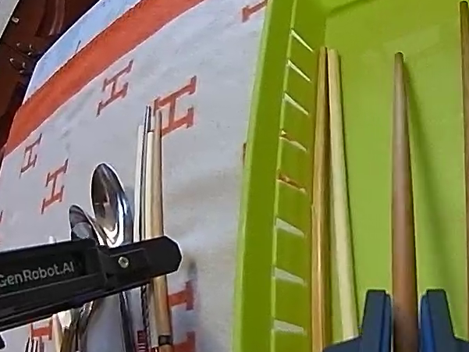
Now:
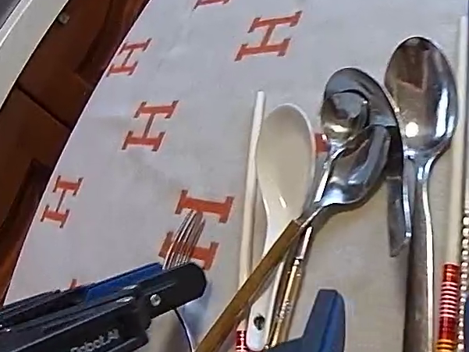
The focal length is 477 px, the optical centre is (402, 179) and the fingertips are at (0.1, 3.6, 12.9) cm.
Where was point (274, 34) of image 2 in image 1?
[56, 184]
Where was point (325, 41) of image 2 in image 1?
[79, 180]
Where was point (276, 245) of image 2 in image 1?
[62, 348]
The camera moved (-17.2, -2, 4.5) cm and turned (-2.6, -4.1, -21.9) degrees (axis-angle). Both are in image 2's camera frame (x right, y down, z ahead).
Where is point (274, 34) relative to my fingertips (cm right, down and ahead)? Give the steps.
Same point in image 1: (56, 184)
Lens distortion: too large to triangulate
Depth by eye ≈ 32.2 cm
Right of the camera ≈ -9.2 cm
Down from the camera ≈ -10.4 cm
Offset = (right, down, depth) - fingertips = (-9.2, -10.4, 32.2) - (0.1, 3.6, 12.9) = (-9.3, -14.0, 19.3) cm
Is that point where the fingertips would close? no
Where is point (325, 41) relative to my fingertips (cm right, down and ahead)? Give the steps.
Same point in image 1: (79, 180)
Lens distortion: too large to triangulate
Depth by eye ≈ 30.0 cm
Right of the camera ≈ -5.0 cm
Down from the camera ≈ -9.0 cm
Offset = (right, down, depth) - fingertips = (-5.0, -9.0, 30.0) - (0.1, 3.6, 12.9) = (-5.1, -12.6, 17.1) cm
Is that point where the fingertips would close? no
